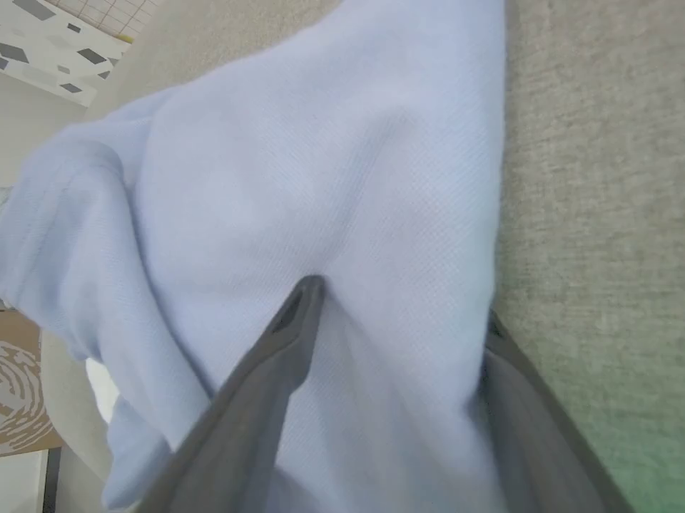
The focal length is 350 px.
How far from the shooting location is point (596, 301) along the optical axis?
0.211 ft

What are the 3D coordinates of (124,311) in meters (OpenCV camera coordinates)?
(-0.078, 0.020, 0.134)

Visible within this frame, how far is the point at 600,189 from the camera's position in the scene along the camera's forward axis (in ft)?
0.222

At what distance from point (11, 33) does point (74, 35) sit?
0.582 feet

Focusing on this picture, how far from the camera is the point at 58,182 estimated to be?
14.7 cm

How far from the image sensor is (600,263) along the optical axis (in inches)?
2.55

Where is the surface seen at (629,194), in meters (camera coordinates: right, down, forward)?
(0.057, -0.012, 0.063)

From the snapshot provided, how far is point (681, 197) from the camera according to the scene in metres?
0.057

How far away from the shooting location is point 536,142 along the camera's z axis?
7.4cm

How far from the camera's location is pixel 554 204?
7.2 centimetres

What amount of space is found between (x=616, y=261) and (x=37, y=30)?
59.51 inches

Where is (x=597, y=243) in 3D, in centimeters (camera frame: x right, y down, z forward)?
(5.2, -0.3, 6.6)

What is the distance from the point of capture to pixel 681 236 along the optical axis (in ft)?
0.186

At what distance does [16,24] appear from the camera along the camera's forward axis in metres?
1.024
